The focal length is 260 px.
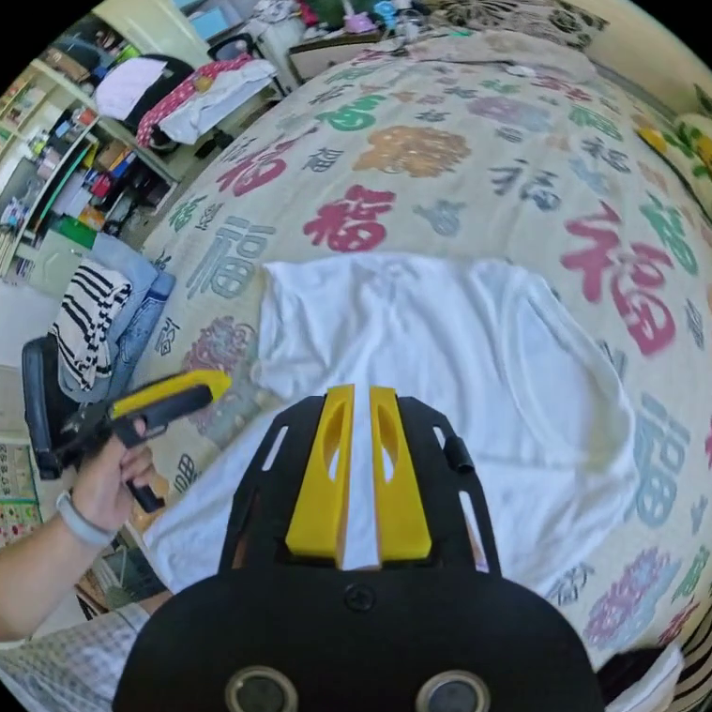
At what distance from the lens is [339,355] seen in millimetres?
278

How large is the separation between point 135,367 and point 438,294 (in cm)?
49.6

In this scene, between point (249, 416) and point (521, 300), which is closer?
point (521, 300)

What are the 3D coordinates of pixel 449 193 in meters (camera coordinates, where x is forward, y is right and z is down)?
(0.298, 0.117, -0.213)

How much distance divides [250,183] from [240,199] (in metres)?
0.040

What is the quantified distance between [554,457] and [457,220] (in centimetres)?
27.8

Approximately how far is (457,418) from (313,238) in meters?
0.278

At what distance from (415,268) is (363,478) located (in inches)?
8.92

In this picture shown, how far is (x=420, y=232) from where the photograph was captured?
0.292m

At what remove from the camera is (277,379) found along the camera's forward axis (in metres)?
0.291

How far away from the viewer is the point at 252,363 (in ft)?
1.004

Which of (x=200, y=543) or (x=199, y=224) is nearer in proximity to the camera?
(x=200, y=543)

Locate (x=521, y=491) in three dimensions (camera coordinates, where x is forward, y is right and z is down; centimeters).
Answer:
(19.4, 15.5, 12.1)

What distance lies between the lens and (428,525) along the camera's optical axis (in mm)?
56

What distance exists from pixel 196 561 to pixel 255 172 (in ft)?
2.123

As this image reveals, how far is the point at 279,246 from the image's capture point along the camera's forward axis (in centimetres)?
34.4

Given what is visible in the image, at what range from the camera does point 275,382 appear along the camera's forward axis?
0.955 feet

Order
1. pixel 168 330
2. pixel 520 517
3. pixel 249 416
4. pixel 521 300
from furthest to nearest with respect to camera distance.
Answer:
pixel 168 330
pixel 249 416
pixel 521 300
pixel 520 517

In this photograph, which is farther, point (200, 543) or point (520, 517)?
point (200, 543)

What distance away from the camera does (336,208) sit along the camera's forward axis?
336 mm

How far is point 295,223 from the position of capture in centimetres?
34.8

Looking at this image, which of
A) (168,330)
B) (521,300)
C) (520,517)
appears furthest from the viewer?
(168,330)

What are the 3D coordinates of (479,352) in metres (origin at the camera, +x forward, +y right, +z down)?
(0.239, 0.119, -0.006)
